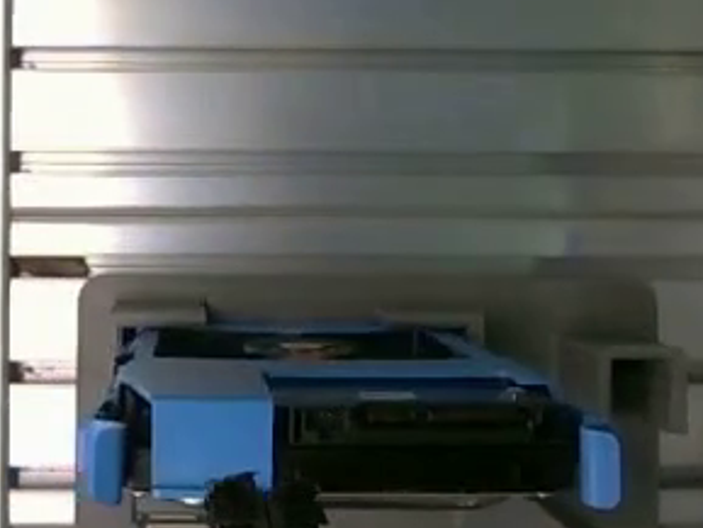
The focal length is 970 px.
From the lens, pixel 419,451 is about 22.1 centimeters away.
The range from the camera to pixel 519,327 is 38.0 centimeters.
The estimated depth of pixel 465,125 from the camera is 37.6 centimeters.
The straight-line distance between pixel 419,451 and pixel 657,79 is 22.6 centimeters.
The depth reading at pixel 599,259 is 38.8 centimeters.
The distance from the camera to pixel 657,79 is 38.7 centimeters.
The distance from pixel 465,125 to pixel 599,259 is 7.2 centimeters.
